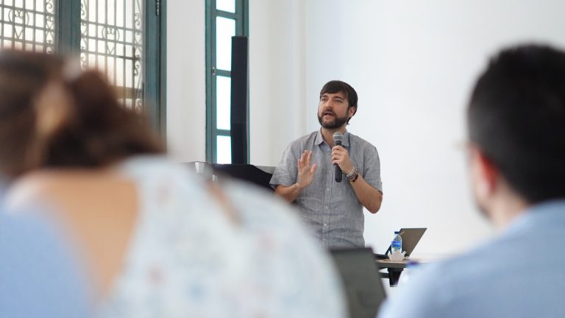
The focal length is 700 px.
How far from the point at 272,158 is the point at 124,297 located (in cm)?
638

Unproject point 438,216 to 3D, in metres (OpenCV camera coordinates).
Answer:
(1.30, 0.47, 5.79)

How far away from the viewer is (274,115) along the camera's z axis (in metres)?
7.09

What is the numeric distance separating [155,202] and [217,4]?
623 cm

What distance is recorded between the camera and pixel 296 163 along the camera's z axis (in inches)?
152

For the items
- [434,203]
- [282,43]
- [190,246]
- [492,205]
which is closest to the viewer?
[190,246]

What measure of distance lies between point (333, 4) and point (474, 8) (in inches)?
63.7

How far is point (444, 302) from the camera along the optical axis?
35.6 inches

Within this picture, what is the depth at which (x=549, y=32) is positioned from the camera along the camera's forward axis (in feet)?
17.2

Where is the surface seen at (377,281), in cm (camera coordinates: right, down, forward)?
(23, 30, 171)

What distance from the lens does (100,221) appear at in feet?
2.17

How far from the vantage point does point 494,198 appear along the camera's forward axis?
1.00m

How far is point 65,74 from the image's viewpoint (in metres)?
0.76

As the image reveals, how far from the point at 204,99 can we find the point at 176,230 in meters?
5.84

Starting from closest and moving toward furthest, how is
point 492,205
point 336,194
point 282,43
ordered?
point 492,205 < point 336,194 < point 282,43

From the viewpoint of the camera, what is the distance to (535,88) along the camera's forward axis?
38.0 inches

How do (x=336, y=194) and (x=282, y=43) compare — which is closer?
(x=336, y=194)

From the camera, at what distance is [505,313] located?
897 millimetres

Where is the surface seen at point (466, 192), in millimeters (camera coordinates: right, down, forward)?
(1480, 269, 5609)

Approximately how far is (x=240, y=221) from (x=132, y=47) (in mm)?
5564

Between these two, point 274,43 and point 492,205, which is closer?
point 492,205

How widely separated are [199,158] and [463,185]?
237 centimetres

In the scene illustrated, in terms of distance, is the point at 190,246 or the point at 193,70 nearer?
the point at 190,246
